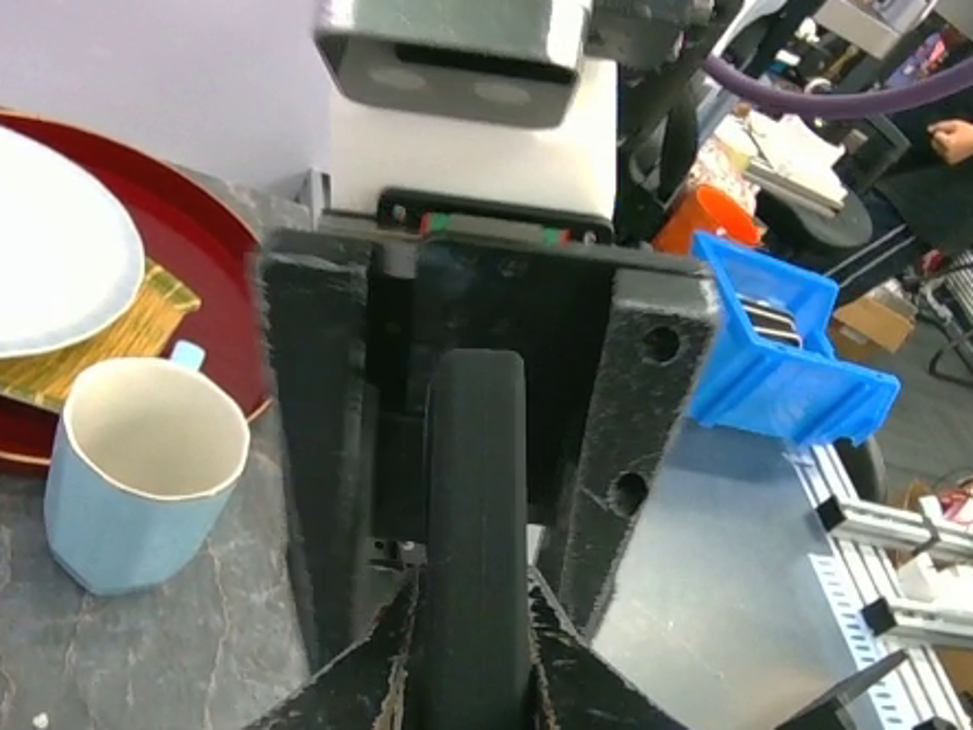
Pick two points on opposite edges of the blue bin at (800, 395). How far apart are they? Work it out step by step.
True size ~ 17.7 cm
Opposite edges: (772, 434), (805, 271)
Apparent size = sqrt((805 - 772)**2 + (434 - 271)**2) = 166 px
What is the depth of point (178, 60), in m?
0.661
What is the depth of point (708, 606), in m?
0.683
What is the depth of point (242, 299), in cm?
62.4
